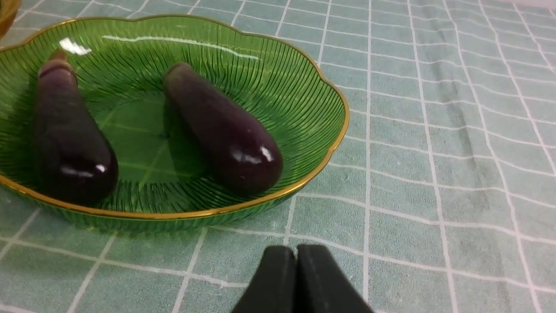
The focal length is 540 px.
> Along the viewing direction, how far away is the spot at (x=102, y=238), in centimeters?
31 cm
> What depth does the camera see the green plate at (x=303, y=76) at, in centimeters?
42 cm
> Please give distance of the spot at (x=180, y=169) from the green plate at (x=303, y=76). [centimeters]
13 cm
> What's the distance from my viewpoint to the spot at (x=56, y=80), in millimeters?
363 mm
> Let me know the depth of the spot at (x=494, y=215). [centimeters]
36 cm
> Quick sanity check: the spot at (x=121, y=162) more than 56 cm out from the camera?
No
